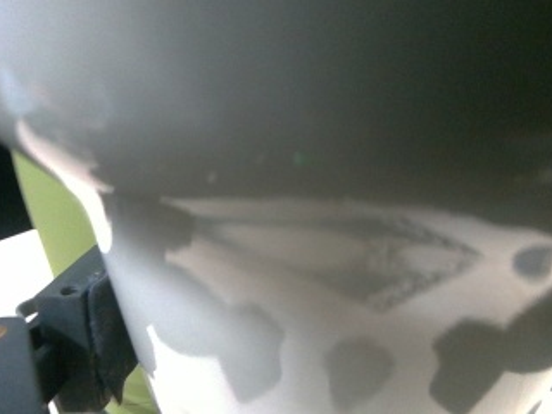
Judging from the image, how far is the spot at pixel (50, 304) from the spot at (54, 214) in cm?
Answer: Just about 8 cm.
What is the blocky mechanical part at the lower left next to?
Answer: A large pale surface with grey patches
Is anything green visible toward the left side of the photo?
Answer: Yes, a green area is visible there.
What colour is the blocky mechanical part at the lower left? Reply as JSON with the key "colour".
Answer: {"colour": "black"}
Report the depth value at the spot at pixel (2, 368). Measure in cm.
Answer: Looks like 6 cm.
